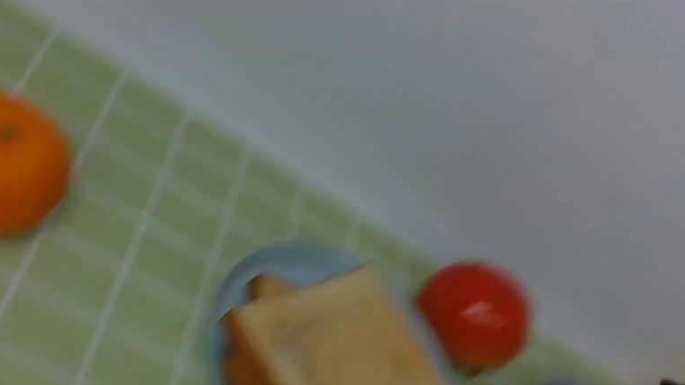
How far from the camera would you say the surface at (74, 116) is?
approx. 47.3 cm
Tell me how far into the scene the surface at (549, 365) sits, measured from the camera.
approx. 64.2 cm
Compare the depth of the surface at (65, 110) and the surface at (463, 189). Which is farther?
the surface at (463, 189)
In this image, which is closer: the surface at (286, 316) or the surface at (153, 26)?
the surface at (286, 316)
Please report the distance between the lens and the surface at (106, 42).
approx. 52.6 cm
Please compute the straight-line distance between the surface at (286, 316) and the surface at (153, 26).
approx. 24.2 cm
